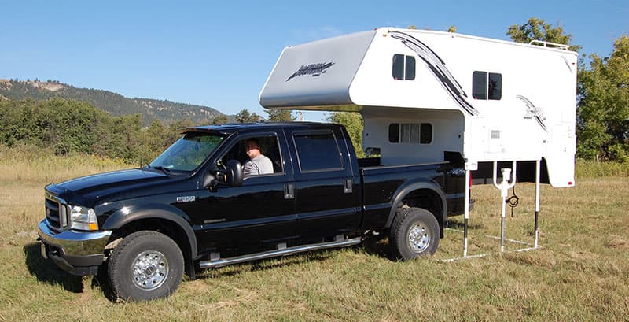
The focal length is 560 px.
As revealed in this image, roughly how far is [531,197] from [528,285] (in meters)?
8.80

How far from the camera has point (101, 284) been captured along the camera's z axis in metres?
6.16

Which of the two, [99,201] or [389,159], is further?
[389,159]

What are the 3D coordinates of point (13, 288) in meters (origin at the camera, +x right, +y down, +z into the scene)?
(-3.23, 1.37, 6.03)

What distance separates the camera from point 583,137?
27.5 m

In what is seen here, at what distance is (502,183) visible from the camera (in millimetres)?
7789

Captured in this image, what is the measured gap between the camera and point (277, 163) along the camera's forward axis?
21.6ft

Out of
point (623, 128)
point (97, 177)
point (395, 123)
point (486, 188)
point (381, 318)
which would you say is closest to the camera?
point (381, 318)

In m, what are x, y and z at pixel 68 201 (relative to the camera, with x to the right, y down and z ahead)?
(-2.41, 0.40, 5.52)

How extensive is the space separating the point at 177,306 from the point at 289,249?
1.58 m

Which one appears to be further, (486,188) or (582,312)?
(486,188)

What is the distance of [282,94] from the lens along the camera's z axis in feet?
27.3

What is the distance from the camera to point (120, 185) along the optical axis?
18.6ft

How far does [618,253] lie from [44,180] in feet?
49.0

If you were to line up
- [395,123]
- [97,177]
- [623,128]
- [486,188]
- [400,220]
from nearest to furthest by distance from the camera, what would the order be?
[97,177]
[400,220]
[395,123]
[486,188]
[623,128]

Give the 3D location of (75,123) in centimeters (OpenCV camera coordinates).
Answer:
(-1677, -265, 3950)

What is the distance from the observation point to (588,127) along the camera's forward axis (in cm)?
2712

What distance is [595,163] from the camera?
23562 millimetres

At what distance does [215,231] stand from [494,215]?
7097 millimetres

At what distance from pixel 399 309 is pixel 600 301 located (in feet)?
6.69

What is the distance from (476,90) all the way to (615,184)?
11.6 meters

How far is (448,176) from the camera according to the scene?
7.84 meters

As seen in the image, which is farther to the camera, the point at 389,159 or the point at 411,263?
the point at 389,159
